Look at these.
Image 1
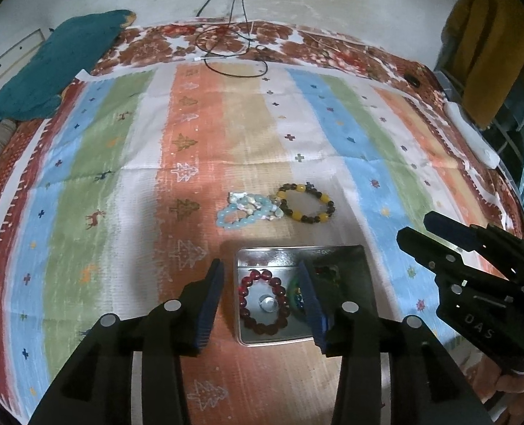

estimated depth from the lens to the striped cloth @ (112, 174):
29.0 cm
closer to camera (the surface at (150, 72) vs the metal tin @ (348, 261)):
the metal tin @ (348, 261)
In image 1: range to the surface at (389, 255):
29.7 cm
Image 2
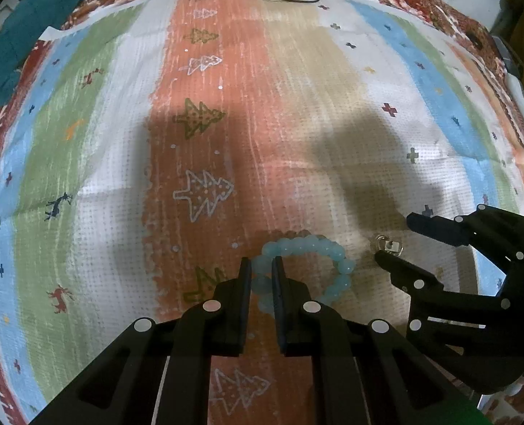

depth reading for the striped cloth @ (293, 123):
17.1 cm
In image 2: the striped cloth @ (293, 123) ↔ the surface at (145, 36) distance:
23.1 cm
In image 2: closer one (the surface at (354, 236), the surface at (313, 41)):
the surface at (354, 236)
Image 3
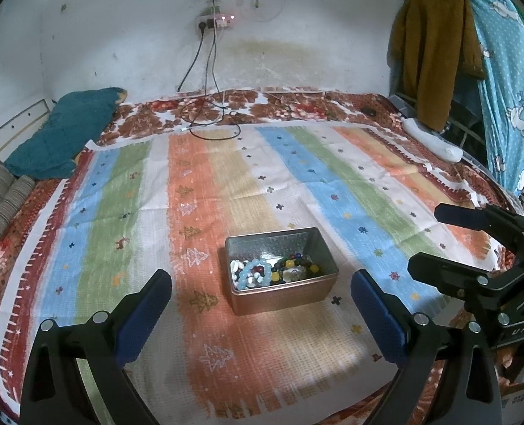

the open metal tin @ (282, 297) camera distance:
27.0 cm
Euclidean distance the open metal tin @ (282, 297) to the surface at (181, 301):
14.1 cm
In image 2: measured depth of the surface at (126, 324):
11.7 cm
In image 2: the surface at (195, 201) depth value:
14.5 cm
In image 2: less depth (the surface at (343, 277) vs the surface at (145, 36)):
the surface at (343, 277)
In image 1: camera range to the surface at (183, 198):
29.1 cm
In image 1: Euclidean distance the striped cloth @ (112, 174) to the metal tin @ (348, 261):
36.0 cm
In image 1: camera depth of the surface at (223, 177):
32.5 cm
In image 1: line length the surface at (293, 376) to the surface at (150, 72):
71.3 cm
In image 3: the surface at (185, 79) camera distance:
90.4 cm
